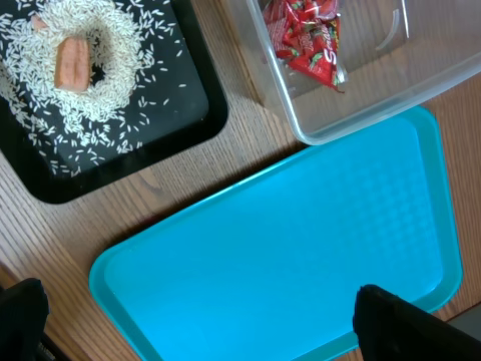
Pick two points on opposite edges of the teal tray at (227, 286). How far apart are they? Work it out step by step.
Real size ≈ 41.3 cm
Opposite edges: (130, 342), (449, 192)
Apparent size = sqrt((449 - 130)^2 + (342 - 192)^2) = 353 px
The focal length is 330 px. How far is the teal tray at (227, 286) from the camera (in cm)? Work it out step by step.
Distance = focal length * real size / apparent size = 330 * 41.3 / 353 = 38.6 cm
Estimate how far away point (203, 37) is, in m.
0.267
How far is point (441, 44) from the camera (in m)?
0.294
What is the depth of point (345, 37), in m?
0.311
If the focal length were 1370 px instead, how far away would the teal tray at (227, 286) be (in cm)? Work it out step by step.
Distance = focal length * real size / apparent size = 1370 * 41.3 / 353 = 160.3 cm
